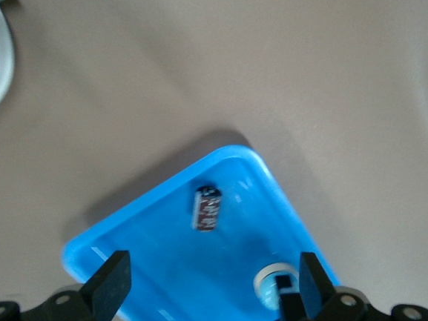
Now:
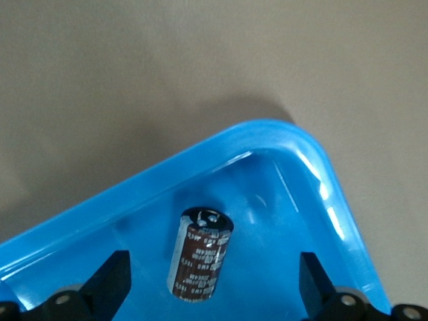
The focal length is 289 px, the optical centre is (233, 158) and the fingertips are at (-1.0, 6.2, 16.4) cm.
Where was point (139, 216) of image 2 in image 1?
[173, 194]
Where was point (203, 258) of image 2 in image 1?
[209, 210]
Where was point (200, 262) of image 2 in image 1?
[207, 212]
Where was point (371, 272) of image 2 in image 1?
[301, 222]
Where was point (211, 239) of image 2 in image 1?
[212, 201]
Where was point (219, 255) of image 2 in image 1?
[217, 208]
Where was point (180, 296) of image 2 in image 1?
[198, 230]
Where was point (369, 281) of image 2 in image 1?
[300, 228]
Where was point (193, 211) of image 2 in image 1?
[202, 188]
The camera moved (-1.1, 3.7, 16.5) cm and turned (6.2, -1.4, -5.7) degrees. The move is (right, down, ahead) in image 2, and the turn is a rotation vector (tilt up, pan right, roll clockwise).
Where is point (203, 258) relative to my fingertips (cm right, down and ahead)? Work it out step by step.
Match in image 1: (209, 210)
Lens distortion: small
With the camera's turn undone = (209, 210) rotated by (-6.2, 1.4, 5.7) degrees = (209, 240)
Parallax in y = 240 - 258 = -18 px
Pixels from centre = 240 - 158 = 82 px
Depth = (focal length * move down - pixels from centre * move ahead) / parallax = (289 * 3.7 - 82 * 16.5) / (-18) = (1069.3 - 1353) / (-18) = -283.7 / (-18) = 15.8 cm
Right of the camera = (x - centre x) * depth / focal length = (203 - 233) * 15.8 / 289 = -1.6 cm
Down from the camera = (y - centre y) * depth / focal length = (258 - 158) * 15.8 / 289 = 5.5 cm
Offset = (right, down, depth) - fingertips = (-1.6, 5.5, 15.8) - (-1.0, 6.2, 16.4) = (-0.6, -0.7, -0.6) cm
Would closing now pinch that exact spot? yes
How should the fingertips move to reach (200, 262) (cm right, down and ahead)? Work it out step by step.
Match in image 1: (207, 212)
Lens distortion: small
With the camera's turn undone = (207, 212) rotated by (-6.2, 1.4, 5.7) degrees = (207, 242)
Parallax in y = 242 - 262 = -20 px
Pixels from centre = 242 - 158 = 84 px
Depth = (focal length * move down - pixels from centre * move ahead) / parallax = (289 * 3.7 - 84 * 16.5) / (-20) = (1069.3 - 1386) / (-20) = -316.7 / (-20) = 15.8 cm
Right of the camera = (x - centre x) * depth / focal length = (200 - 233) * 15.8 / 289 = -1.8 cm
Down from the camera = (y - centre y) * depth / focal length = (262 - 158) * 15.8 / 289 = 5.7 cm
Offset = (right, down, depth) - fingertips = (-1.8, 5.7, 15.8) - (-1.0, 6.2, 16.4) = (-0.8, -0.5, -0.6) cm
Would closing now pinch that exact spot? yes
